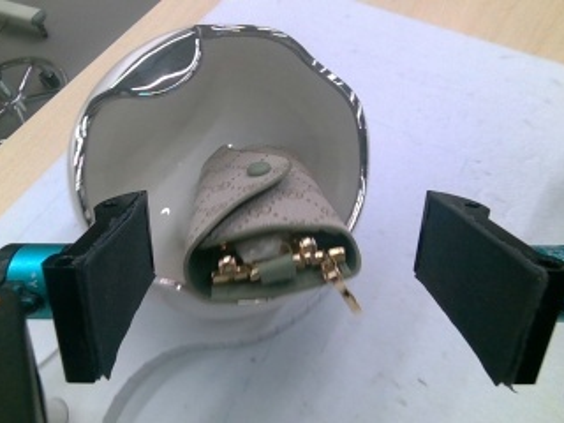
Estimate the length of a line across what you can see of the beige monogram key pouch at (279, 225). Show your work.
Actual size ≈ 5.6 cm
Opposite edges: (192, 220), (346, 230)
Size in pixels = √((346 - 192)² + (230 - 220)²) = 154 px
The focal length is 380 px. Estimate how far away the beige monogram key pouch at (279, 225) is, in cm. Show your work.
Depth = focal length × actual size / size in pixels = 380 × 5.6 / 154 = 13.8 cm
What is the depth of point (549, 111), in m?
0.270
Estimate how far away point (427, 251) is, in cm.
10.6
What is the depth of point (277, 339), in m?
0.210
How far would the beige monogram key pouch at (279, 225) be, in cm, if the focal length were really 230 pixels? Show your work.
Depth = focal length × actual size / size in pixels = 230 × 5.6 / 154 = 8.4 cm
